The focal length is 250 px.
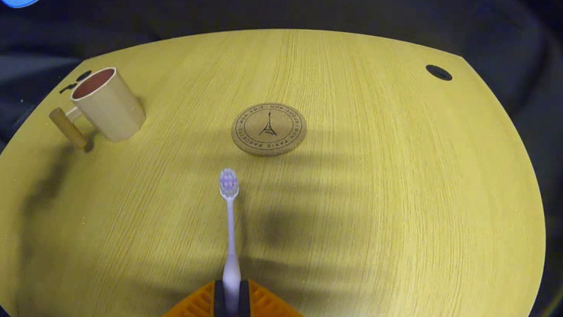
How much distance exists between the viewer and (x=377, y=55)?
40.3cm

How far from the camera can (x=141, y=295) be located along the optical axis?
166 millimetres

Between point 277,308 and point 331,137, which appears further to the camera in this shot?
point 331,137

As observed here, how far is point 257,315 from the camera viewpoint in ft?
0.31

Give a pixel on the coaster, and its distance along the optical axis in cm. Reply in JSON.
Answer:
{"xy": [270, 129], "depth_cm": 28.2}

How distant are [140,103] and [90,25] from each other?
1.298ft

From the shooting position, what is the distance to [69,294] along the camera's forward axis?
0.494ft

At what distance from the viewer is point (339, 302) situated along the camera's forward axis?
16.8cm

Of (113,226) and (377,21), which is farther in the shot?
(377,21)

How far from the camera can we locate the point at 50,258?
0.571 feet

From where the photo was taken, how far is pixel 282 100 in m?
0.32

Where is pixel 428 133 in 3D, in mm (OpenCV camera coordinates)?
(200, -42, 283)

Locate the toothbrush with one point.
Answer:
(229, 225)

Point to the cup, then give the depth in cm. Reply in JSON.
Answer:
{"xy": [107, 103], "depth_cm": 23.6}

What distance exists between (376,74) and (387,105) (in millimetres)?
86

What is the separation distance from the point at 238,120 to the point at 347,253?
208mm

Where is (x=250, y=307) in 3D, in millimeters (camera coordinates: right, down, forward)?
(-11, 83, 100)

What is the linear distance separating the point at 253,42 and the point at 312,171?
0.34 meters

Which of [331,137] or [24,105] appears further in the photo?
[24,105]

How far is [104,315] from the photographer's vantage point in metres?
0.14
